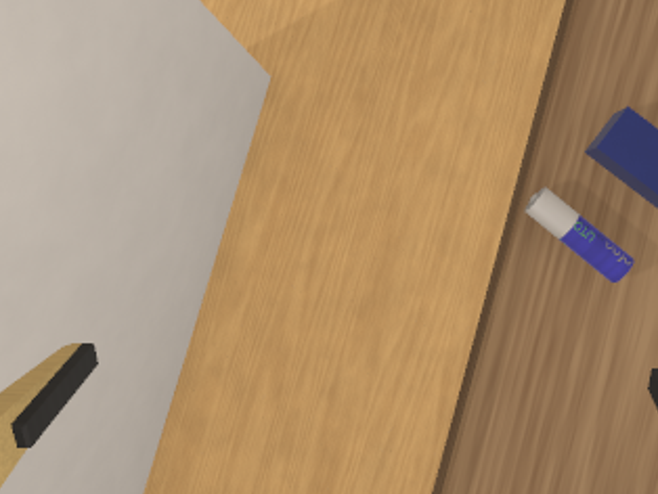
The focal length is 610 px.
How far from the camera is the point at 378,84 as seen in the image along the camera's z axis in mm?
1043

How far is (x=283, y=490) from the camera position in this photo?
1.094m

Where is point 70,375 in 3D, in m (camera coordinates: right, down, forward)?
(-0.041, 0.020, 0.111)

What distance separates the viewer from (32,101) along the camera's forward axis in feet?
1.600

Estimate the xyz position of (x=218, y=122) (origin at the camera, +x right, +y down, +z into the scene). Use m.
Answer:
(-0.153, -0.183, 0.890)

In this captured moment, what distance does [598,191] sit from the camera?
0.265m

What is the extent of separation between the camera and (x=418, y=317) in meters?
1.052

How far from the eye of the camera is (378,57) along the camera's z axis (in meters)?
1.041

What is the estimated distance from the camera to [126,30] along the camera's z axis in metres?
0.576

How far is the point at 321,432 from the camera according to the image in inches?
42.60

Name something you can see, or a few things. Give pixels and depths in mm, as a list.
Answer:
- block [644, 158]: 244 mm
- battery [579, 235]: 253 mm
